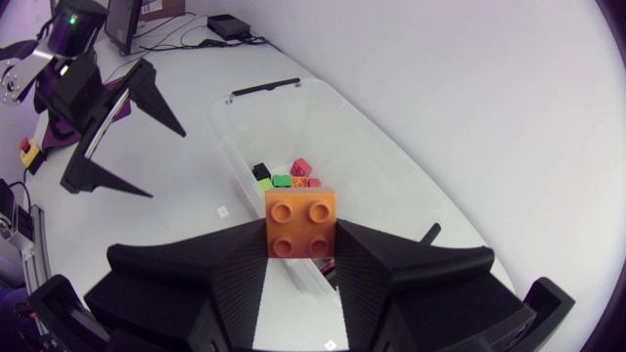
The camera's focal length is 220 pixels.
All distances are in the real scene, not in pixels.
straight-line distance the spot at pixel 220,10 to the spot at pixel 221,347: 142.9 centimeters
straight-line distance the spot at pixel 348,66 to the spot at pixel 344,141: 37.1 centimeters
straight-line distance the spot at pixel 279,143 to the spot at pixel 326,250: 30.2 centimeters
